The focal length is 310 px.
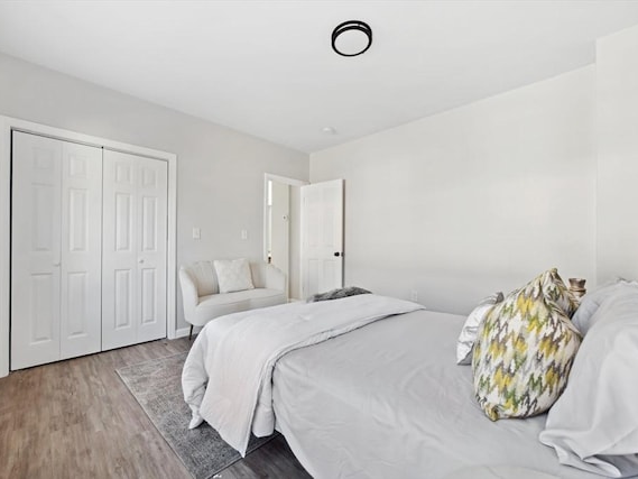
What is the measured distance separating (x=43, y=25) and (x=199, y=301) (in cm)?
247

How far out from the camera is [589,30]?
7.39ft

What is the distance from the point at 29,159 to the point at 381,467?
333 cm

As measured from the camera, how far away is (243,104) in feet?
10.8

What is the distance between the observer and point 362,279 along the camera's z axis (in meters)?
4.30

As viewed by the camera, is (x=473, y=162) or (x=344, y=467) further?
(x=473, y=162)

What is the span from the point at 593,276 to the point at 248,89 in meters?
3.52

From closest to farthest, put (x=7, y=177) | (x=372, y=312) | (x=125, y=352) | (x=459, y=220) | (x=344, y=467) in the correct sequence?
1. (x=344, y=467)
2. (x=372, y=312)
3. (x=7, y=177)
4. (x=125, y=352)
5. (x=459, y=220)

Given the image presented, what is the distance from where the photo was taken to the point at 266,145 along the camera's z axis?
4.42 metres

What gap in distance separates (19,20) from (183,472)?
3032 mm

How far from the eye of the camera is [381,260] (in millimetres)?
4103

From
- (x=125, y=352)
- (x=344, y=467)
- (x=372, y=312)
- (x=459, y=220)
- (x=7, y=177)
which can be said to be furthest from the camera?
(x=459, y=220)

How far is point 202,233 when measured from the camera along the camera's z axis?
12.0 feet

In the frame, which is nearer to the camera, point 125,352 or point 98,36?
point 98,36

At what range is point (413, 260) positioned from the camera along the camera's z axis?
3805 mm

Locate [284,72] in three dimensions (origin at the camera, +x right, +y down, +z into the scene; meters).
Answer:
(-0.31, -1.48, 2.71)

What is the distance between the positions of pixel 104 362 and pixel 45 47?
2.61 m

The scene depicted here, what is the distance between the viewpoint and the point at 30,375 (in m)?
2.36

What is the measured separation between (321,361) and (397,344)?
1.44ft

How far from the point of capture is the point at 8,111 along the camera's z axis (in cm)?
239

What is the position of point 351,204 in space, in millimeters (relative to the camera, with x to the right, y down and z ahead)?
(469, -508, 4486)

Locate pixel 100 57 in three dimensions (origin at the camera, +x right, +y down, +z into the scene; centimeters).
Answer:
(-179, -149, 245)

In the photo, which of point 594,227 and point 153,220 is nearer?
point 594,227
